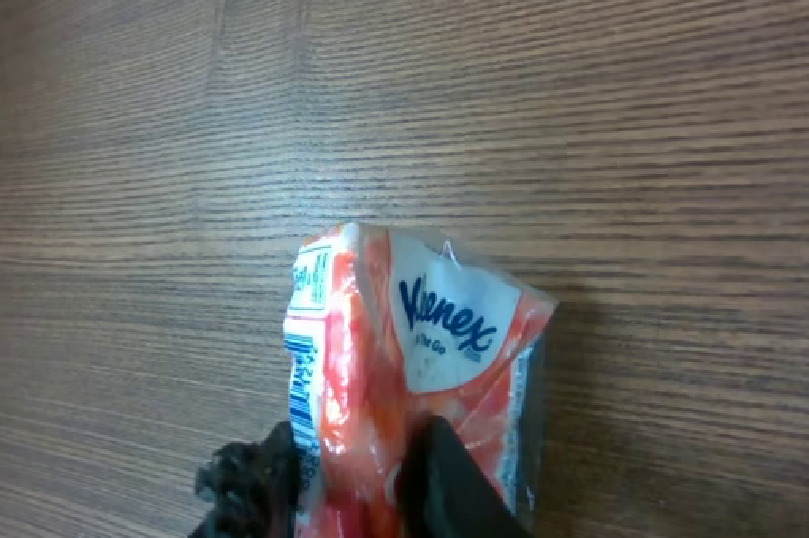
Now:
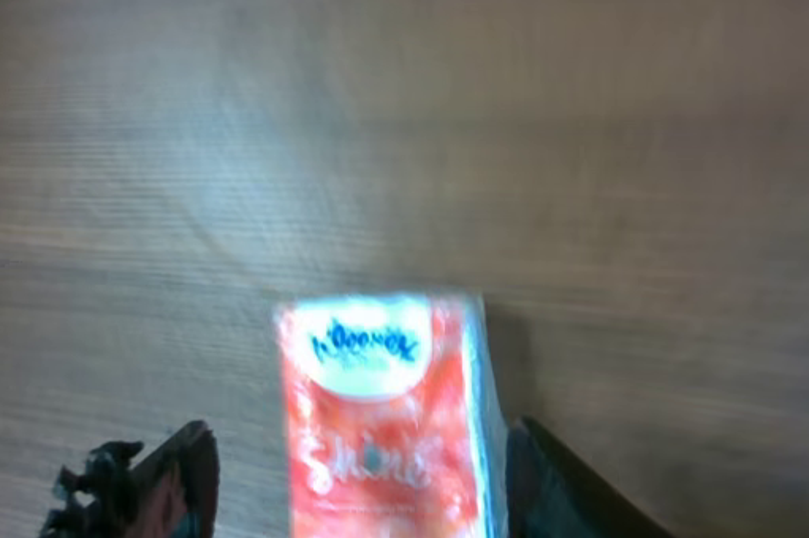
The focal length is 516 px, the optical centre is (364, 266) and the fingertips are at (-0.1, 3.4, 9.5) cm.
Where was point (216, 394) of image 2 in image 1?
[202, 405]
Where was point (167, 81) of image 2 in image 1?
[164, 85]
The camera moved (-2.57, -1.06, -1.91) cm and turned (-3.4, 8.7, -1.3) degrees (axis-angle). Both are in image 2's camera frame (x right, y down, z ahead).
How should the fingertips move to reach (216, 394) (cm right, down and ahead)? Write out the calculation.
In image 1: (202, 405)
Lens distortion: small
Without the rotation = (202, 405) rotated by (3.4, -8.7, 1.3) degrees = (111, 375)
Shift in x = 111 − 216 = -105 px
Pixels from centre = 111 − 364 = -253 px
Depth = (focal length × move right − pixels from centre × move ahead) / shift = (516 × (-2.57) − (-253) × (-1.91)) / (-105) = (-1326.12 − 483.23) / (-105) = -1809.35 / (-105) = 17.2 cm
Right of the camera = (x − centre x) × depth / focal length = (216 − 364) × 17.2 / 516 = -4.9 cm
Down from the camera = (y − centre y) × depth / focal length = (394 − 266) × 17.2 / 516 = 4.3 cm
From the fingertips = (right, down, depth) − fingertips = (-4.9, 4.3, 17.2) − (-0.1, 3.4, 9.5) = (-4.8, 0.9, 7.7) cm
Would closing now pinch that exact spot? no
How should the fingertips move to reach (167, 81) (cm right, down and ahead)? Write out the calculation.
In image 1: (164, 85)
Lens distortion: small
Without the rotation = (164, 85) rotated by (3.4, -8.7, 1.3) degrees = (66, 28)
Shift in x = 66 − 167 = -101 px
Pixels from centre = 66 − 364 = -298 px
Depth = (focal length × move right − pixels from centre × move ahead) / shift = (516 × (-2.57) − (-298) × (-1.91)) / (-101) = (-1326.12 − 569.18) / (-101) = -1895.3 / (-101) = 18.8 cm
Right of the camera = (x − centre x) × depth / focal length = (167 − 364) × 18.8 / 516 = -7.2 cm
Down from the camera = (y − centre y) × depth / focal length = (81 − 266) × 18.8 / 516 = -6.7 cm
From the fingertips = (right, down, depth) − fingertips = (-7.2, -6.7, 18.8) − (-0.1, 3.4, 9.5) = (-7.1, -10.1, 9.3) cm
Would closing now pinch that exact spot? no
